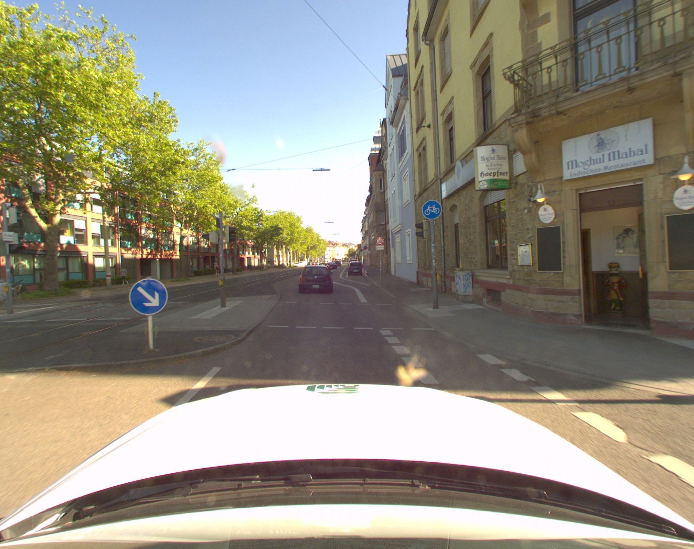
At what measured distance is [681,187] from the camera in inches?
229

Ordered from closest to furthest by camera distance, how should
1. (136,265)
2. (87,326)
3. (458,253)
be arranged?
(87,326) < (458,253) < (136,265)

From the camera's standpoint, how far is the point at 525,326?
7.20 meters

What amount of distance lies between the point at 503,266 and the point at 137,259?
39.0 meters

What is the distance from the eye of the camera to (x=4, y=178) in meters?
17.5

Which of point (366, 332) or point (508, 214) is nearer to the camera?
point (366, 332)

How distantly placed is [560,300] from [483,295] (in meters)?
3.30

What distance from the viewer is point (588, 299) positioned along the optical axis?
8.28 m

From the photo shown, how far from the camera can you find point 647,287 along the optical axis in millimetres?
6233

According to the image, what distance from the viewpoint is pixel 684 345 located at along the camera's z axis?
18.0 ft

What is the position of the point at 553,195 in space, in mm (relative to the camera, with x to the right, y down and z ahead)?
(4406, -1672, 7167)

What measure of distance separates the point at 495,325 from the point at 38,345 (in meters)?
9.50

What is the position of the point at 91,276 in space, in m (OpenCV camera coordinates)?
(-24.16, 0.15, 29.19)

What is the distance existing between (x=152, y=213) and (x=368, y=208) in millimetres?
42548

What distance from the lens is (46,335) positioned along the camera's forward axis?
698 centimetres

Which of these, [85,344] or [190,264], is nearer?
[85,344]

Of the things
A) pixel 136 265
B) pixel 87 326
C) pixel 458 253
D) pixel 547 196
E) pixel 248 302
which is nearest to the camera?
pixel 547 196

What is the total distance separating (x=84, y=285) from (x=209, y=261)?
28.4 m

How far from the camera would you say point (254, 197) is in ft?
170

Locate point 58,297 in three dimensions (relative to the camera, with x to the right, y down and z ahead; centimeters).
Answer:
(-1860, 147, 1985)

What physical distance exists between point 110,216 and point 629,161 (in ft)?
129

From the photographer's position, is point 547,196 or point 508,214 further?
point 508,214

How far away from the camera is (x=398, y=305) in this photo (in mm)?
11679
